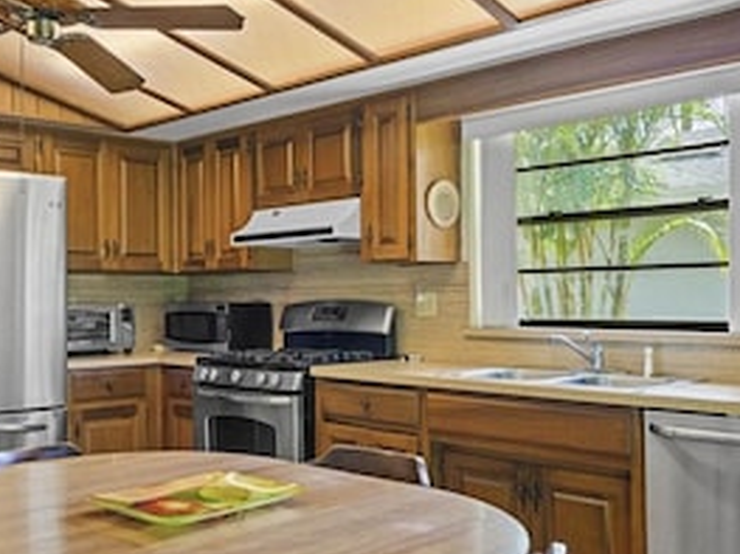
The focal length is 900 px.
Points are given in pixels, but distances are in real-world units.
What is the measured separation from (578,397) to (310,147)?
2.02 metres

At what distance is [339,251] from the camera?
15.1ft

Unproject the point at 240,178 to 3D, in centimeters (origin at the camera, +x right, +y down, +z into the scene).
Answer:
(-70, -52, 478)

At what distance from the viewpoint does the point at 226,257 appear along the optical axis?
4.89m

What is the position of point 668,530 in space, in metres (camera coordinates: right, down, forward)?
(0.90, 0.77, 2.76)

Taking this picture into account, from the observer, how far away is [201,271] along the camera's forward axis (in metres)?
5.12

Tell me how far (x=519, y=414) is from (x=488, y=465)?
252mm

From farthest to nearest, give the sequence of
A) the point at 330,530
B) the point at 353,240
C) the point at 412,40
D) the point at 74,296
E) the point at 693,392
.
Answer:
the point at 74,296
the point at 353,240
the point at 412,40
the point at 693,392
the point at 330,530

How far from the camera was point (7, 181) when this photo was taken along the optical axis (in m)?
3.89

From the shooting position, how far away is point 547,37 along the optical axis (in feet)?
10.8

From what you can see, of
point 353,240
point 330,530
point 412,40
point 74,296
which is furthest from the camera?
point 74,296

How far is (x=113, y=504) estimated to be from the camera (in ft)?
5.99

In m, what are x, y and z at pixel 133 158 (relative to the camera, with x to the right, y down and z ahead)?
(-1.35, -0.67, 5.04)

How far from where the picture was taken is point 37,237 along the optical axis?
13.0 ft

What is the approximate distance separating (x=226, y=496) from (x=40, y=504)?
0.41 meters

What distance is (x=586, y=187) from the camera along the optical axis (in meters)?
3.78

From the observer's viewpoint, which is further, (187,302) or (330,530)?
(187,302)

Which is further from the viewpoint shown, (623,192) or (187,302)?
(187,302)

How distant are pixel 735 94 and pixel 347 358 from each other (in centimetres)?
193

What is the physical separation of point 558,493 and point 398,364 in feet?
3.65

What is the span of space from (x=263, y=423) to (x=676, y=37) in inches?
89.1

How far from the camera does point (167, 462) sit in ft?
7.91

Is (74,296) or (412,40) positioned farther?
(74,296)
